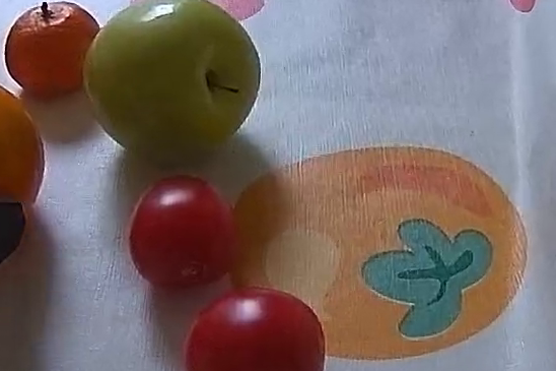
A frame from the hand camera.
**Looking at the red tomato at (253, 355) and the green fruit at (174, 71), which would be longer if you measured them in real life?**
green fruit

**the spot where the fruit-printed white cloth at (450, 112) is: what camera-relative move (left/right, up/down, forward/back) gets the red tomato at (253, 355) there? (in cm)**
right 6.5 / up 7.2 / forward 8.9

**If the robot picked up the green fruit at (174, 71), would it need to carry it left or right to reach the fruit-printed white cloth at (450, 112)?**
right

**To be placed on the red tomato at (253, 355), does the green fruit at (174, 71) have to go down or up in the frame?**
down

